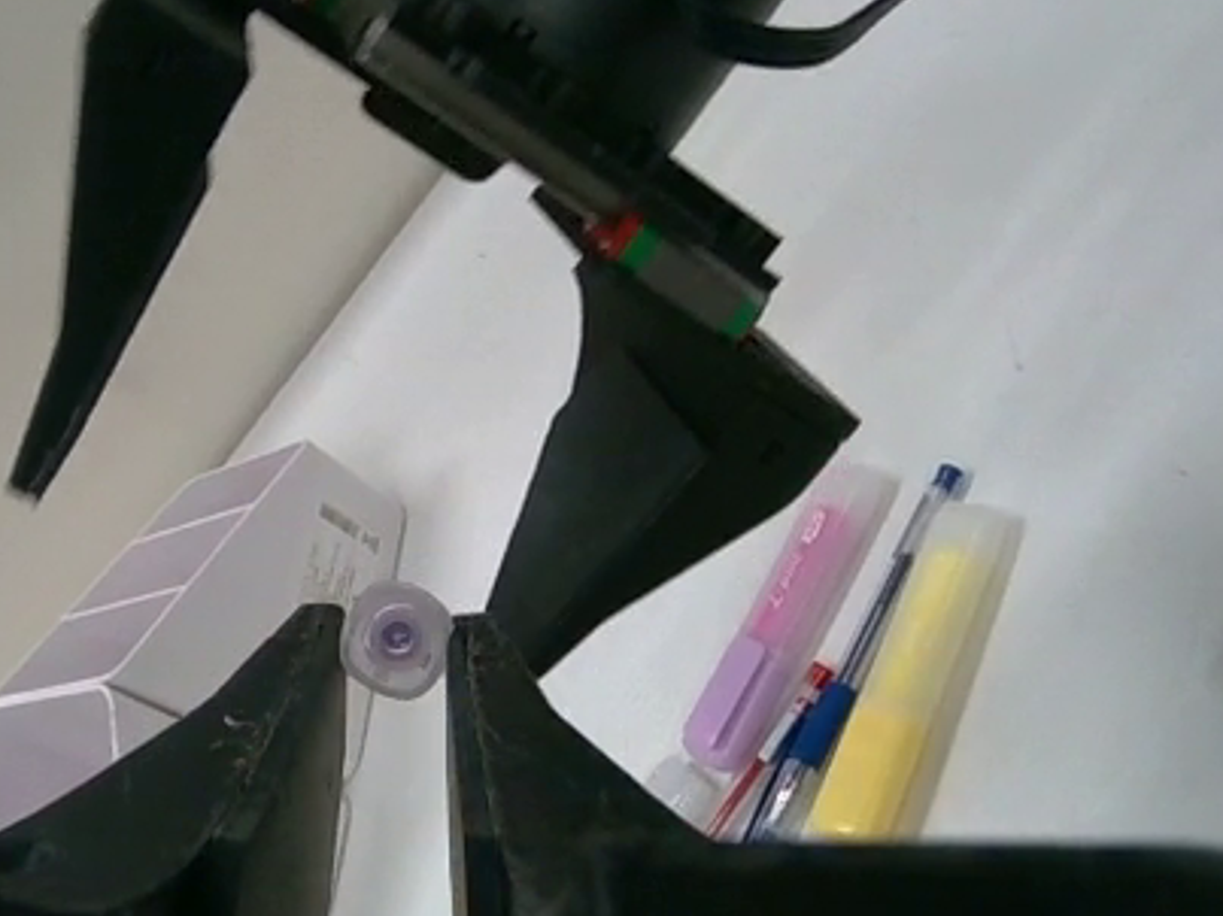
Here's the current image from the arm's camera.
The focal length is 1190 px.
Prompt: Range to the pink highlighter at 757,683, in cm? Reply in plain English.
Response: The pink highlighter at 757,683 has a depth from the camera of 40.3 cm.

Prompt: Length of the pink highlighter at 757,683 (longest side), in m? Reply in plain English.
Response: Along its longest axis, the pink highlighter at 757,683 measures 0.120 m.

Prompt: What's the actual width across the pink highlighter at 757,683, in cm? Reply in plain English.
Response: A grasp on the pink highlighter at 757,683 requires a jaw opening of about 2.5 cm.

